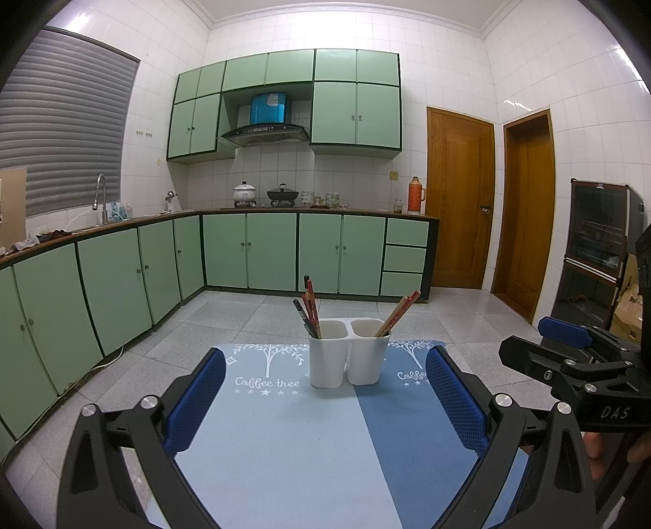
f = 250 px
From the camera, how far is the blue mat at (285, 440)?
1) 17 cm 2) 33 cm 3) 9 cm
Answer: 2)
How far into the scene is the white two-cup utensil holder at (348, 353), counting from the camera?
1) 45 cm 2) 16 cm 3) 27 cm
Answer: 1)
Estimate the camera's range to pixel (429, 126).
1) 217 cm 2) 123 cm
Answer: 1)
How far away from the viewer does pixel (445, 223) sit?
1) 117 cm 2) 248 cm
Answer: 2)
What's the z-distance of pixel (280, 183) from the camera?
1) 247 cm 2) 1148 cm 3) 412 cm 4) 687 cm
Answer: 1)
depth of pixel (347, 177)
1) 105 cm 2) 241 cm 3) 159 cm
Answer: 2)
